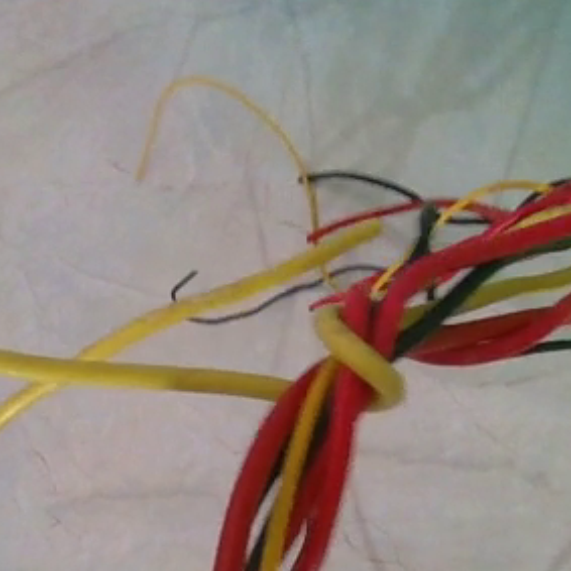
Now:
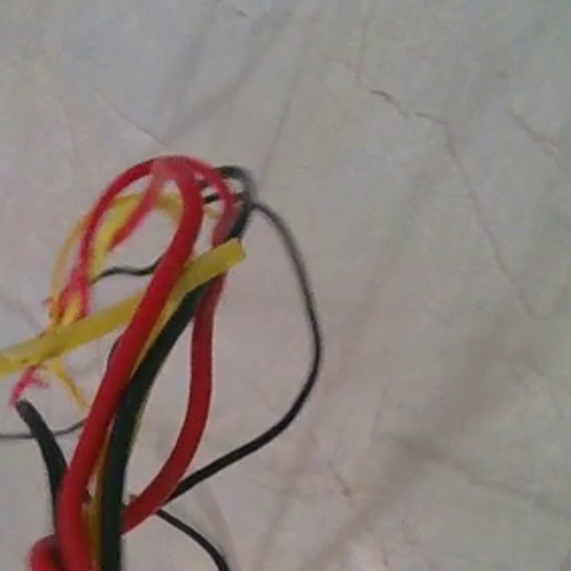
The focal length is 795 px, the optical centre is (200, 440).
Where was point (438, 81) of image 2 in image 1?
[324, 209]
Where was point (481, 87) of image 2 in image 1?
[354, 208]
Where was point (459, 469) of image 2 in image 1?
[390, 455]
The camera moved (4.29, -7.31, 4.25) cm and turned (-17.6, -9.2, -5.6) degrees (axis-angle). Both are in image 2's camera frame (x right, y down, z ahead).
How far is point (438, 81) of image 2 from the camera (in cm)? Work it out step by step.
In image 1: (324, 209)
Lens distortion: small
Without the rotation = (324, 209) rotated by (17.6, 9.2, 5.6) degrees = (532, -87)
Disparity in y = -87 - 81 = -168 px
Pixels from centre = -87 - 440 = -527 px
Depth = (focal length · move down - pixels from centre · move ahead) / disparity = (795 · (-7.31) - (-527) · 4.25) / (-168) = (-5811.45 - (-2239.75)) / (-168) = -3571.7 / (-168) = 21.3 cm
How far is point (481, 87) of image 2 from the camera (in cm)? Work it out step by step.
In image 1: (354, 208)
Lens distortion: small
Without the rotation = (354, 208) rotated by (17.6, 9.2, 5.6) degrees = (570, -88)
Disparity in y = -88 - 87 = -175 px
Pixels from centre = -88 - 440 = -528 px
Depth = (focal length · move down - pixels from centre · move ahead) / disparity = (795 · (-7.31) - (-528) · 4.25) / (-175) = (-5811.45 - (-2244)) / (-175) = -3567.45 / (-175) = 20.4 cm
